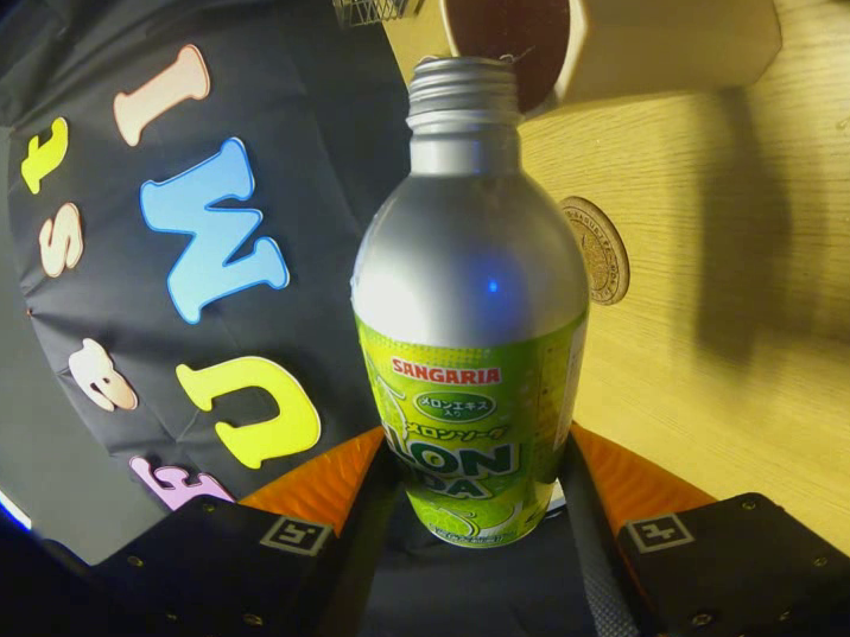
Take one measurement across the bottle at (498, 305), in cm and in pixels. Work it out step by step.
True size ≈ 5.8 cm
Edges: (352, 285), (586, 318)
Size in pixels = √((586 − 352)² + (318 − 285)²) = 236 px
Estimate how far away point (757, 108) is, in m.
0.127
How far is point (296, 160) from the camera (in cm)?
66.1
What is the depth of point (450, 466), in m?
0.101
